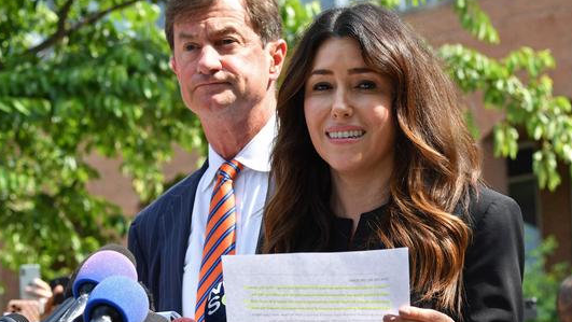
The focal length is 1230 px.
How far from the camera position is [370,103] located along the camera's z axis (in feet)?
10.4

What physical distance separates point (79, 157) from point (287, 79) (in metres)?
8.88

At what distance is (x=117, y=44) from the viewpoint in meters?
9.70

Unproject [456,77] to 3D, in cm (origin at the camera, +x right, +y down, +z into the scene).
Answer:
(134, -66, 966)

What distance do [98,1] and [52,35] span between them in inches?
26.4

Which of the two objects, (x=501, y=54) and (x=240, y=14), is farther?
(x=501, y=54)

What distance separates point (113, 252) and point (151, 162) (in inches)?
357

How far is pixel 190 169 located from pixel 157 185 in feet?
17.6

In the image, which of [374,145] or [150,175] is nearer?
[374,145]

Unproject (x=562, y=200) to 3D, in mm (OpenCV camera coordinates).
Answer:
(4351, 627, 19315)

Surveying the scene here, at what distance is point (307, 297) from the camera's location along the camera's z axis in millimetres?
2899

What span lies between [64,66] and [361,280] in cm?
698

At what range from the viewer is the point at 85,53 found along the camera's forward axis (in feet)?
32.1

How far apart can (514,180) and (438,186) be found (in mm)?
17344

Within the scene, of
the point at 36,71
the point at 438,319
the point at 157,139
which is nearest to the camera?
the point at 438,319

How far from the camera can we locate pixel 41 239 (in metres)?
11.0

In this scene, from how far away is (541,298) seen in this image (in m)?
15.2

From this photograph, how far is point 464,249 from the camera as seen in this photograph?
3007 millimetres

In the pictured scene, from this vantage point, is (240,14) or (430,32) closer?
(240,14)

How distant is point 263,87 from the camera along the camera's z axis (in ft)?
14.6

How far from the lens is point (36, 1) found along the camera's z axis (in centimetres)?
1038

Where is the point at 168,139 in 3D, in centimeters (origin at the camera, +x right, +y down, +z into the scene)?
(-103, -19, 1086)

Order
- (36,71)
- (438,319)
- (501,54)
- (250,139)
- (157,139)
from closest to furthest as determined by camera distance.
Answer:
(438,319)
(250,139)
(36,71)
(157,139)
(501,54)
